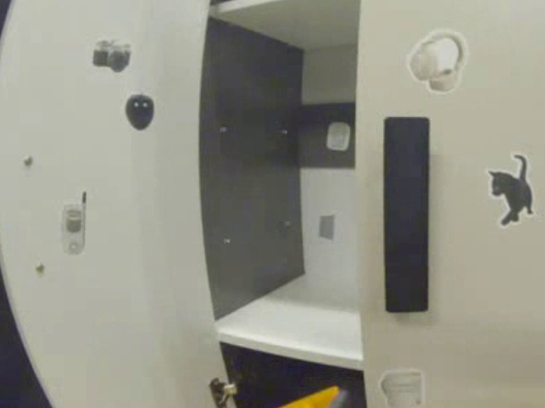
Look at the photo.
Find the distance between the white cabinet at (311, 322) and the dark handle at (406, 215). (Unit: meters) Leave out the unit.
0.325

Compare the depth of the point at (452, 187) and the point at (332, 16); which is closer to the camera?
point at (452, 187)

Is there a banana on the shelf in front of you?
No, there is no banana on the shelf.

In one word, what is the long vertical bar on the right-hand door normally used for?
Opening

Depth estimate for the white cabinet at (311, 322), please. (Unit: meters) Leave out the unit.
0.575

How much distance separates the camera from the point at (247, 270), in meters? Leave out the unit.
0.637

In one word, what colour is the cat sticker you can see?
Black

